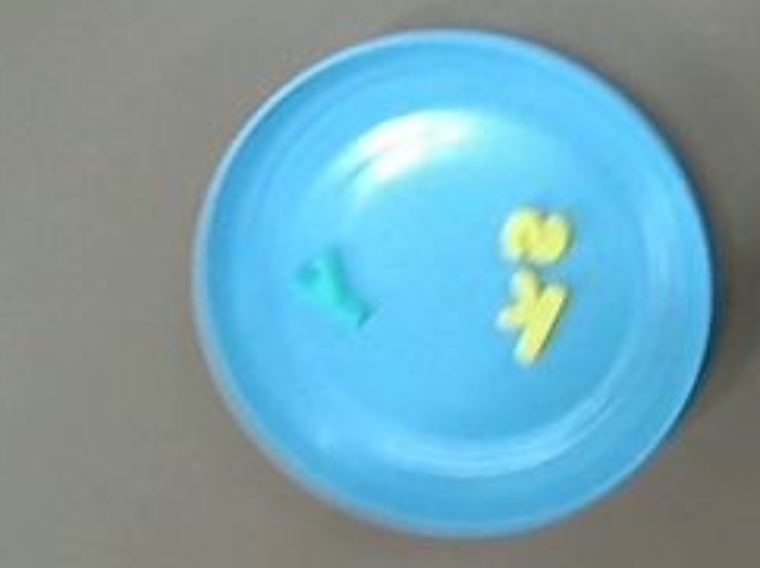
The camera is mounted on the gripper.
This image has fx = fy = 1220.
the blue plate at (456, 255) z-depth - 47.5 centimetres.
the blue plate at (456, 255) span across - 19.7 centimetres.
